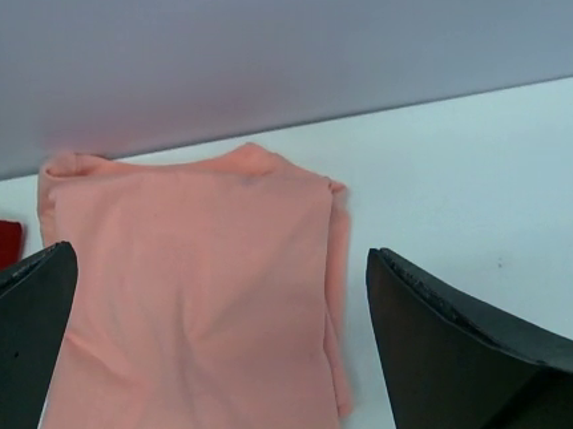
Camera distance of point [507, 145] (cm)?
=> Approximately 45.1 centimeters.
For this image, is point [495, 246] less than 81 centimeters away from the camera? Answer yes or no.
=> Yes.
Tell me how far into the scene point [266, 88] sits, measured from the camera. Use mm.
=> That's 348 millimeters.
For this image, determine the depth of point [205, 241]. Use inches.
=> The depth is 14.7 inches.
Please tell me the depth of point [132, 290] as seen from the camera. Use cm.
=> About 37.0 centimeters.
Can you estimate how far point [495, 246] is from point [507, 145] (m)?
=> Straight line: 0.088 meters.
